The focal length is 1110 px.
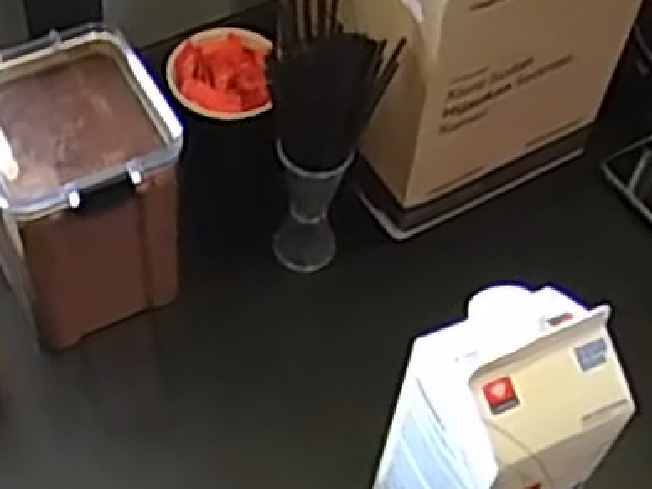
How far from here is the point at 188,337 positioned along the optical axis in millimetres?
722

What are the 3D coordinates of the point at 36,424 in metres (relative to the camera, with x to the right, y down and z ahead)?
(-0.178, 0.111, 0.680)

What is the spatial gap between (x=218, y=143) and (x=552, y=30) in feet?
0.75

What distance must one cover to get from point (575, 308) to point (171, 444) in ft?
1.00

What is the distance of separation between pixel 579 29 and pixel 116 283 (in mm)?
323

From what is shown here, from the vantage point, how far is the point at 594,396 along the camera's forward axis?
48.3 centimetres

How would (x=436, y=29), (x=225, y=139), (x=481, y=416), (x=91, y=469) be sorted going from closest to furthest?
(x=481, y=416)
(x=436, y=29)
(x=91, y=469)
(x=225, y=139)

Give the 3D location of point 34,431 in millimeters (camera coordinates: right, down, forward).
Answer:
(-178, 114, 676)

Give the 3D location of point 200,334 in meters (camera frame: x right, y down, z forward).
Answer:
(-0.082, 0.058, 0.723)

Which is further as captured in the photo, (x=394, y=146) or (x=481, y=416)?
(x=394, y=146)

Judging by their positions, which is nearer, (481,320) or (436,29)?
(481,320)

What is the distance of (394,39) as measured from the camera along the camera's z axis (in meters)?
0.65

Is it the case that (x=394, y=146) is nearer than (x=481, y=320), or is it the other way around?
(x=481, y=320)

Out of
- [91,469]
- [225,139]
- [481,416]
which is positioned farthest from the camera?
[225,139]

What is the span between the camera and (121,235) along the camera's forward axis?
638 mm

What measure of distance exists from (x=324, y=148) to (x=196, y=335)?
154 mm

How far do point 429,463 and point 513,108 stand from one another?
0.898 ft

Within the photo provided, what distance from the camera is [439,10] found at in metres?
0.60

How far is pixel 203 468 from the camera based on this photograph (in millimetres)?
688

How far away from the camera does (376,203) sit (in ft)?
2.53

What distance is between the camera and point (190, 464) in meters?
0.69

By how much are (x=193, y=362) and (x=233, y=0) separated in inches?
11.45

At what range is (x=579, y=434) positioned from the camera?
0.48 m
